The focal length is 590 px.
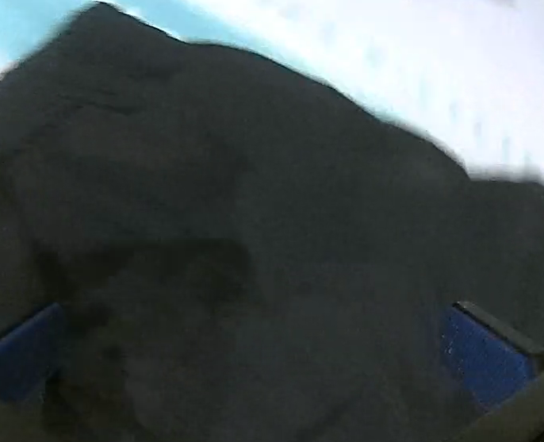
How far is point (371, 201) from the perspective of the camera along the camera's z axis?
0.235m

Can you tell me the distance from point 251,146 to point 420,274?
83 millimetres

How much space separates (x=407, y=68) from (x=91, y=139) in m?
0.199

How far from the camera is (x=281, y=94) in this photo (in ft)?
0.813

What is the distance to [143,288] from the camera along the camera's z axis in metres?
0.184

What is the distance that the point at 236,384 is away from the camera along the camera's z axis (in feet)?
0.603

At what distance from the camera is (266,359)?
0.192 meters

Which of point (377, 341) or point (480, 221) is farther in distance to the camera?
point (480, 221)

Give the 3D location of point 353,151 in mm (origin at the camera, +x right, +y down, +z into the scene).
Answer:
(34, -29, 244)

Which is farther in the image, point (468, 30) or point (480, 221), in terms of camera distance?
point (468, 30)

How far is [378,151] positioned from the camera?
9.84 inches

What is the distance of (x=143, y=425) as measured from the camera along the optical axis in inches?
6.47

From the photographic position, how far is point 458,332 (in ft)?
0.424

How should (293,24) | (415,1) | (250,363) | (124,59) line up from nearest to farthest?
(250,363) → (124,59) → (293,24) → (415,1)

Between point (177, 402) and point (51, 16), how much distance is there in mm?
172

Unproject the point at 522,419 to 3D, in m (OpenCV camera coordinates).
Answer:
(0.036, 0.029, 0.076)

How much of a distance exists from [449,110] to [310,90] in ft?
0.346

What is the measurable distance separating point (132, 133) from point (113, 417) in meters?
0.097

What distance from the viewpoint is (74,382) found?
16.3cm

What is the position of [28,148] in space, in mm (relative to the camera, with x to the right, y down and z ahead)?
(-83, -24, 187)

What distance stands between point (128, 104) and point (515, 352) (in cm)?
16.0

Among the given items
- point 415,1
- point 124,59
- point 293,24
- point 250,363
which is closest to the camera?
point 250,363
